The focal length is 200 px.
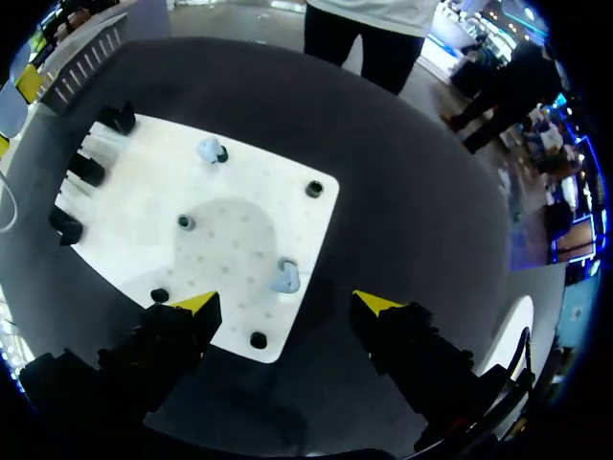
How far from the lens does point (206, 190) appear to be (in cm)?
14.4

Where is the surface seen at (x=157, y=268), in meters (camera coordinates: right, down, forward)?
(-0.105, 0.035, 0.127)

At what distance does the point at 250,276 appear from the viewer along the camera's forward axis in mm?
137

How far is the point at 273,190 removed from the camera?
0.152m

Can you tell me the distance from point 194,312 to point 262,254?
7.1 centimetres

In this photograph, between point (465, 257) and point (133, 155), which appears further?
point (465, 257)

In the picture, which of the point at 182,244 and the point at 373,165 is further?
the point at 373,165

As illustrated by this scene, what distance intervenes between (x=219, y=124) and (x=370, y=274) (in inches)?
7.42

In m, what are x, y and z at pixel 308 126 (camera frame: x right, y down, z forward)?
(0.013, -0.092, 0.176)

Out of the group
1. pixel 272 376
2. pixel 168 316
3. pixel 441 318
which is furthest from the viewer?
pixel 441 318

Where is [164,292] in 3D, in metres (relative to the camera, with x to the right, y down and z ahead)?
(-0.097, 0.051, 0.122)

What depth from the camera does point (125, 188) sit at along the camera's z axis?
0.132 metres

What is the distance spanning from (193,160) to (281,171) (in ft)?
0.240

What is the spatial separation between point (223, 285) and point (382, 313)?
0.344 feet

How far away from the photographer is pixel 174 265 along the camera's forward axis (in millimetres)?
130

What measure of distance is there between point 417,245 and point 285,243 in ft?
0.417

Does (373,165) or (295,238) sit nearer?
(295,238)

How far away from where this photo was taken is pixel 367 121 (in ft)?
0.622

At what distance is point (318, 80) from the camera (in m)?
0.192

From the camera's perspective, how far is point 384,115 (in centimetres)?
19.7

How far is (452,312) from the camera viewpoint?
16.3 cm

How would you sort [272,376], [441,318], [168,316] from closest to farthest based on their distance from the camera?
[168,316]
[272,376]
[441,318]

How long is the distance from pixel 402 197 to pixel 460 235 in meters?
0.100
